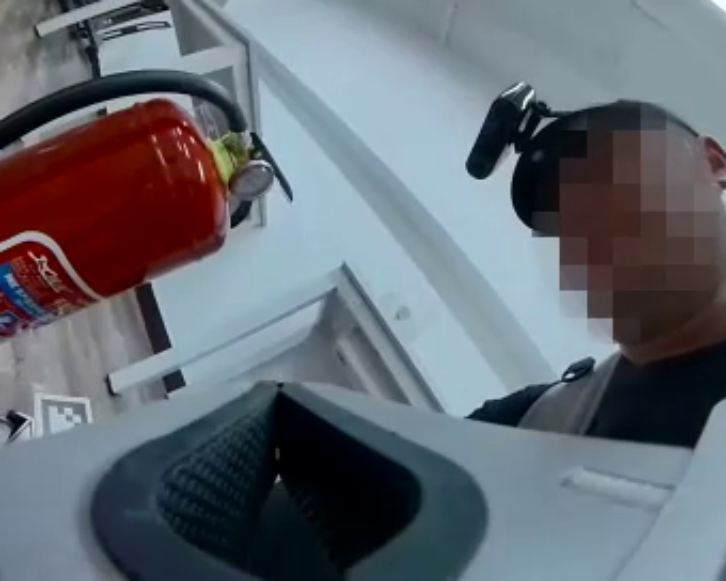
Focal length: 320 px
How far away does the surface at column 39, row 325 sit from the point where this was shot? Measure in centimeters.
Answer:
14.6
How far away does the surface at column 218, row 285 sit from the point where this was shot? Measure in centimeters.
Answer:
135.6
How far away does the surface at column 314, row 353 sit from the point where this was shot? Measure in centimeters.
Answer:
132.6
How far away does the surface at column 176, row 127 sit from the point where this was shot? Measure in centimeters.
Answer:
14.8
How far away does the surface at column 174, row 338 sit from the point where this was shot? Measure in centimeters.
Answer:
121.6
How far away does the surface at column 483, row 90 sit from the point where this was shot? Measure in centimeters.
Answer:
222.8
